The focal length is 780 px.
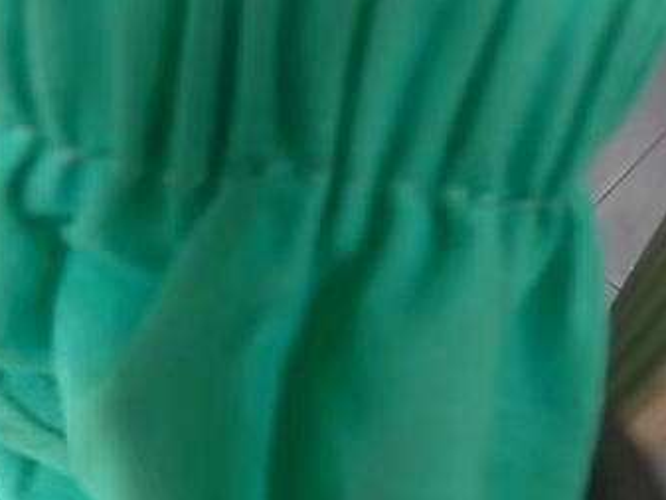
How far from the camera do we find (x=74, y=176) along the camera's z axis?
6.8cm

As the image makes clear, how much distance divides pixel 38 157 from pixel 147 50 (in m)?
0.013

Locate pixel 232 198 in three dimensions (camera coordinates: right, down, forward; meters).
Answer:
(-0.009, -0.004, 0.066)

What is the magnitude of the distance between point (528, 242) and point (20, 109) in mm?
45

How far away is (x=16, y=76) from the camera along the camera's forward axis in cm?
6.6

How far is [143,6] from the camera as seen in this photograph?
0.066 meters

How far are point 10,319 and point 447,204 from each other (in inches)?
1.59

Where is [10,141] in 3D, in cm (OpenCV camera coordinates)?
(-2.8, -0.9, 6.7)

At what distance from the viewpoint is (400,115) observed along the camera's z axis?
6.7cm

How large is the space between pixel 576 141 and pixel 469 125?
0.010 m

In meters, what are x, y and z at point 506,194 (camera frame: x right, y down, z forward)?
(0.015, -0.005, 0.068)

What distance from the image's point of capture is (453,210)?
67mm

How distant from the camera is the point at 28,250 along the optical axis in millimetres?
67

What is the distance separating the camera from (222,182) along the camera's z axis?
67 millimetres

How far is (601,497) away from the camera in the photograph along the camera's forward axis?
0.068m

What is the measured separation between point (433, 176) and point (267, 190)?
0.047ft

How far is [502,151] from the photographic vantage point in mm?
67
